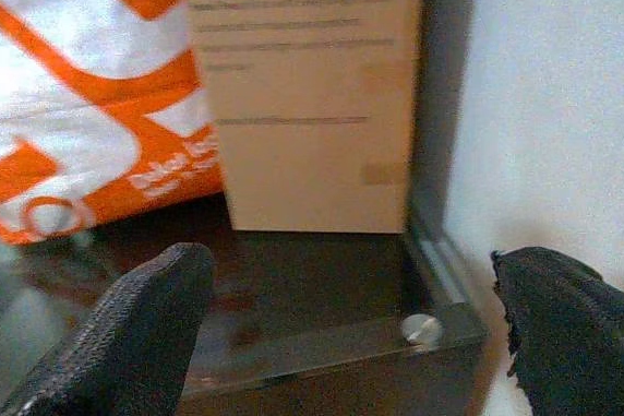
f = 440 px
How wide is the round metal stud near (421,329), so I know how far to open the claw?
3.2 centimeters
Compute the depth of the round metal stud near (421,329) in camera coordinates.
Around 35.4 centimeters.
